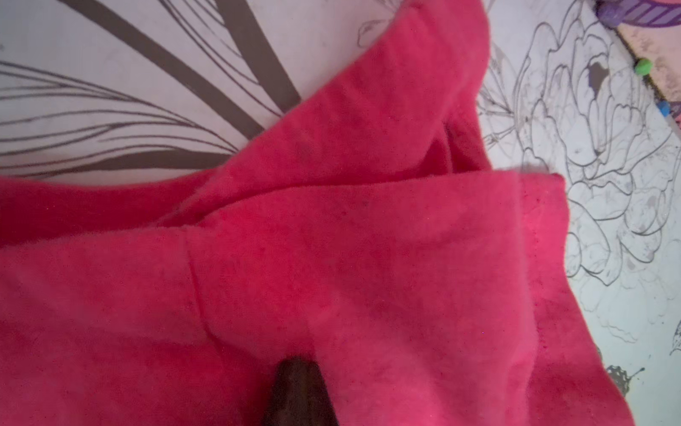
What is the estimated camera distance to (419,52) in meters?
0.097

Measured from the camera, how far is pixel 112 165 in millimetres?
69

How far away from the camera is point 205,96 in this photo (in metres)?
0.078

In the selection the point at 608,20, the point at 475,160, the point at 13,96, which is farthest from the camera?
the point at 608,20

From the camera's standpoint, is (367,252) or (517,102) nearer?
(367,252)

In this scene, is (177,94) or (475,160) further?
(475,160)

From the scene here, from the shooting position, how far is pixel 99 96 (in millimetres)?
67

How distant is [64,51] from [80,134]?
19 mm

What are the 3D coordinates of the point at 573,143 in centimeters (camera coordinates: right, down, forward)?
(10.5, -3.0, 14.7)

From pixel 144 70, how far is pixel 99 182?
0.031 meters

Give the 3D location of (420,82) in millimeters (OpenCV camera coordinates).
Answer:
(25, -40, 97)

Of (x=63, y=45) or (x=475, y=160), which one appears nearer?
(x=63, y=45)

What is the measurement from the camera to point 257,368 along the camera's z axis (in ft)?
0.261

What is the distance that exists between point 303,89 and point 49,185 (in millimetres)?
73

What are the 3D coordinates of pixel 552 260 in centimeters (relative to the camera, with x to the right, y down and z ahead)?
(8.9, 1.9, 13.6)

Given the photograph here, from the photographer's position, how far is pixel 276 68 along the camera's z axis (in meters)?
0.086

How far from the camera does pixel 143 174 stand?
7.2 cm

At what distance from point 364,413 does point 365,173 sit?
0.072 m

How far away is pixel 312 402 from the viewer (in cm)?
7.2

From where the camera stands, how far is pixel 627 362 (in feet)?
0.590

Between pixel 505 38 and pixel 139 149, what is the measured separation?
141mm

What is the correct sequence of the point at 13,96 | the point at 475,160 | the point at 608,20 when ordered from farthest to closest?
the point at 608,20 → the point at 475,160 → the point at 13,96

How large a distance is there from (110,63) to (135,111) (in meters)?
0.012
